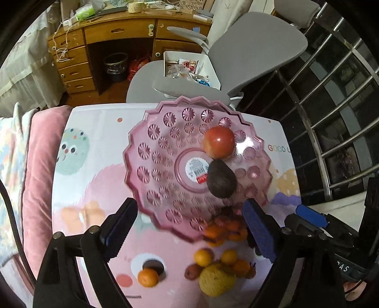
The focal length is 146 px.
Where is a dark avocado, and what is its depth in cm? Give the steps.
Pixel: (221, 179)
Edges: (208, 167), (233, 193)
Size in the image = sqrt((233 - 208)**2 + (193 - 167)**2) = 36 px
Real size ~ 6.8 cm
Depth = focal length * real size / size in the image = 146 * 6.8 / 36 = 27.6 cm
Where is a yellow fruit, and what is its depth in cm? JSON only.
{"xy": [217, 279], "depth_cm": 17.5}
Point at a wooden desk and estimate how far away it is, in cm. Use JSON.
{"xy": [118, 47], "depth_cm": 96.3}
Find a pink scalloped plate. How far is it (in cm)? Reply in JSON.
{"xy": [153, 151], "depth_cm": 27.0}
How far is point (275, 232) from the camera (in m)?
0.069
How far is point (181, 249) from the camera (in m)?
0.244
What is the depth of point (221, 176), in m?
0.258
